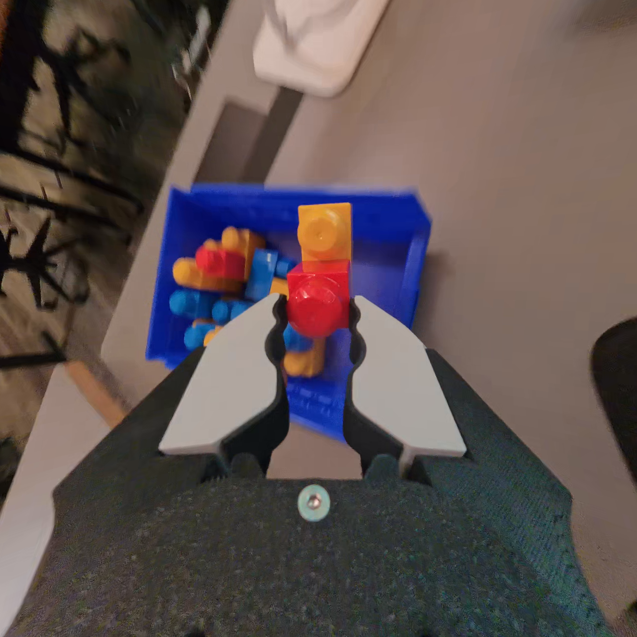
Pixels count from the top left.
The camera sees the orange block at pixel (324, 231) at a depth of 139 millimeters.
Comparing the red block at pixel (318, 300) with the blue bin at pixel (415, 275), the object at greater depth is the blue bin.
Comparing pixel (349, 2) with pixel (33, 107), the nearer to the camera is pixel (349, 2).
From the lens, pixel (181, 217) is about 333 millimeters away.
The range from the camera to pixel (452, 501) is 50 millimeters.
The distance of the red block at pixel (318, 300) from the orange block at pixel (324, 231) is about 42 millimeters.
Along the camera's viewing axis, pixel (567, 471) is 252 millimeters out.
